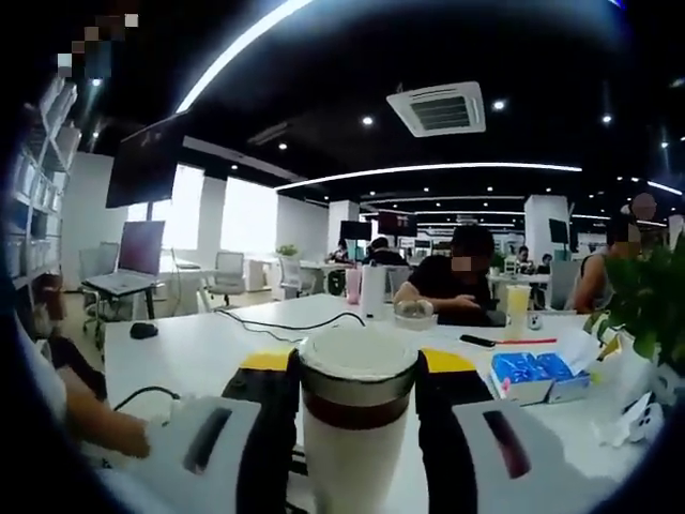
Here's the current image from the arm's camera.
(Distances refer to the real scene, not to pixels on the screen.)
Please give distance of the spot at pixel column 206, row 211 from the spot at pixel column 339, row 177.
3.12 meters

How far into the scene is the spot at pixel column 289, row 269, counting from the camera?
3.78 meters

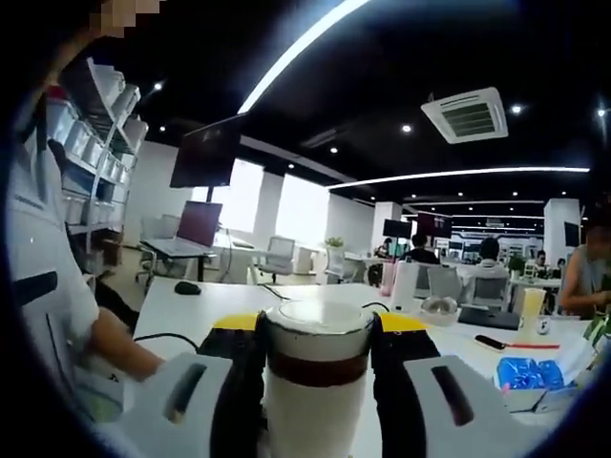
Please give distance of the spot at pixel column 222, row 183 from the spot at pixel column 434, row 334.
0.99 meters

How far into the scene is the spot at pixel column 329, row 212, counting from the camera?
6.16 meters

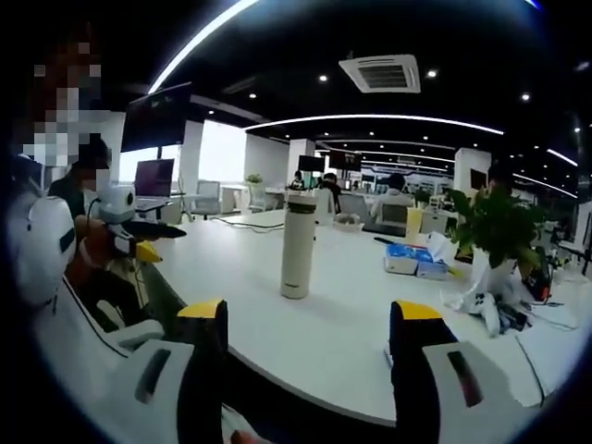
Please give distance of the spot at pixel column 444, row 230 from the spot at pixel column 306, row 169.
3.16 meters

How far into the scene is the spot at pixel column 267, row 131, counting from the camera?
5.84 meters

